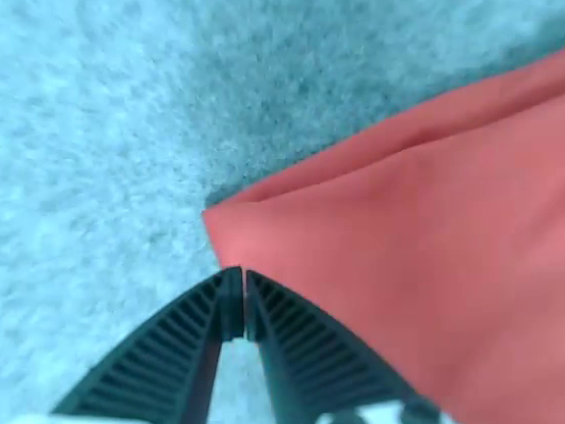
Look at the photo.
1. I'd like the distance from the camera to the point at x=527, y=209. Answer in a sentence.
The point at x=527, y=209 sits about 15.9 centimeters away.
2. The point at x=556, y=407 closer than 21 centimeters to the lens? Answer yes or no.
Yes
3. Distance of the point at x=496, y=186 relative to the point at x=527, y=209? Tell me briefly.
Around 1.4 centimeters, point to point.
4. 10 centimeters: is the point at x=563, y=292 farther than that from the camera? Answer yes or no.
Yes
